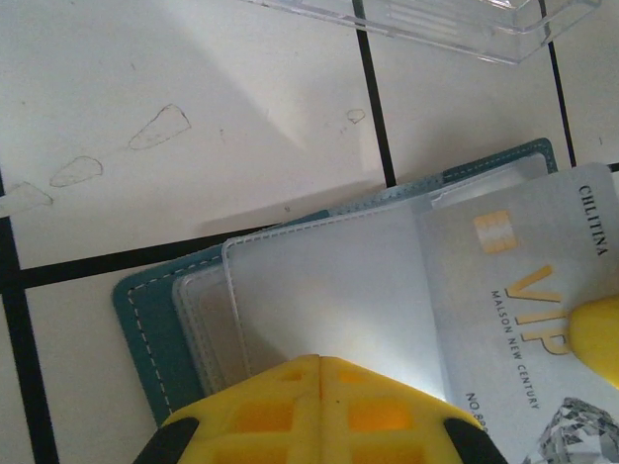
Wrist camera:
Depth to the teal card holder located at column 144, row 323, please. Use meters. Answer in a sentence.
From the viewpoint of this photo, the teal card holder located at column 144, row 323 is 0.086m away.
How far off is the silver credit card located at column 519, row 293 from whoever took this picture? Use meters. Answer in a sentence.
The estimated depth of the silver credit card located at column 519, row 293 from the camera is 0.102m.
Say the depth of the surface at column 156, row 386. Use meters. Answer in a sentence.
The camera's distance to the surface at column 156, row 386 comes out to 0.086m.
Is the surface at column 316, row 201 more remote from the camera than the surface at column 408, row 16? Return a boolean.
false
